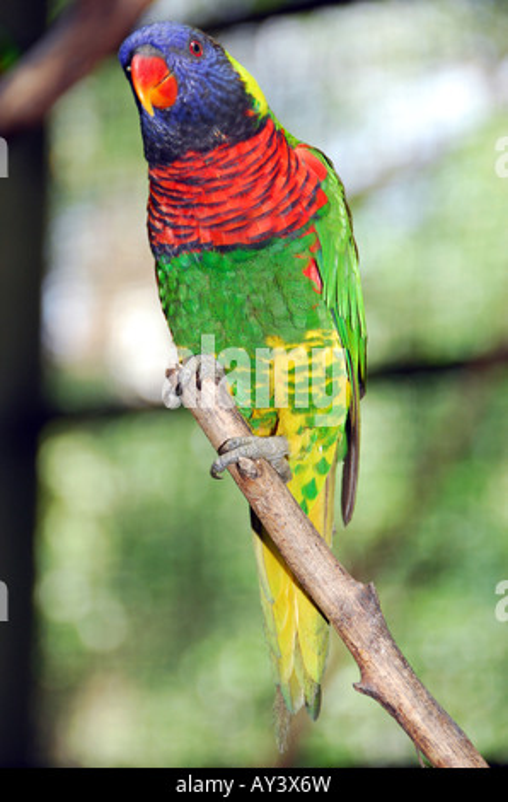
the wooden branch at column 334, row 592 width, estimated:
14 millimetres
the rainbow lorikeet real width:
77 millimetres
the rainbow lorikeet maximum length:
275 millimetres
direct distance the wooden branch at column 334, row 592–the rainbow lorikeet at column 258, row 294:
124 millimetres
